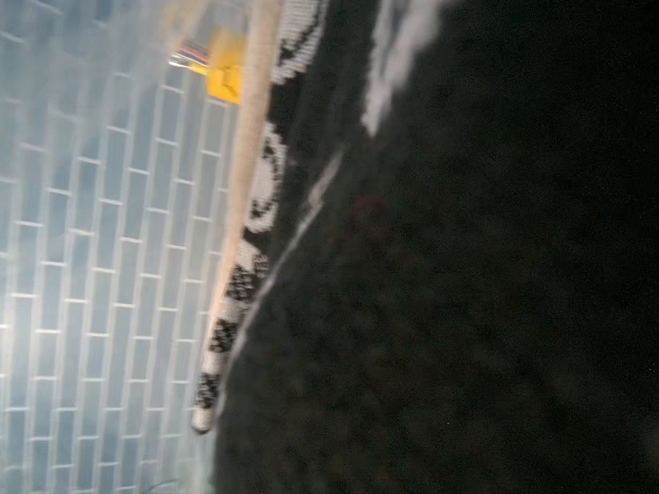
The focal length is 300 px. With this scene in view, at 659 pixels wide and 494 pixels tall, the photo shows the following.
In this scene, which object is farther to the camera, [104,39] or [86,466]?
[86,466]

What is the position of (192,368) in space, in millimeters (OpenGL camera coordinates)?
(-314, -260, -667)

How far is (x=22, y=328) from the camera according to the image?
1.786ft

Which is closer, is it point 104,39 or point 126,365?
point 104,39

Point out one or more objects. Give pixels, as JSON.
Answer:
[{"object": "scarf", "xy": [484, 306]}]

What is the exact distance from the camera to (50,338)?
563 millimetres

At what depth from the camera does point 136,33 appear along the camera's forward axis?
1.797ft

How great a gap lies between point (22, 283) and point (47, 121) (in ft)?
0.932

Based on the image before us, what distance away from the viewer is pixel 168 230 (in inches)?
24.24

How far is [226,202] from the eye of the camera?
0.648m

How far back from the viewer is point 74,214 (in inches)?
21.81

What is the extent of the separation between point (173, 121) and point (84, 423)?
0.619 meters

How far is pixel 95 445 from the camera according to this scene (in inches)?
24.23

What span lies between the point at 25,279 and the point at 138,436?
0.386 m

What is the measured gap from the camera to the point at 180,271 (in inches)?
24.94

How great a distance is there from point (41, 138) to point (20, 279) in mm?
247

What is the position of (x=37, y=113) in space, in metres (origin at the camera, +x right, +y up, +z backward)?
(-0.522, 0.221, -0.518)
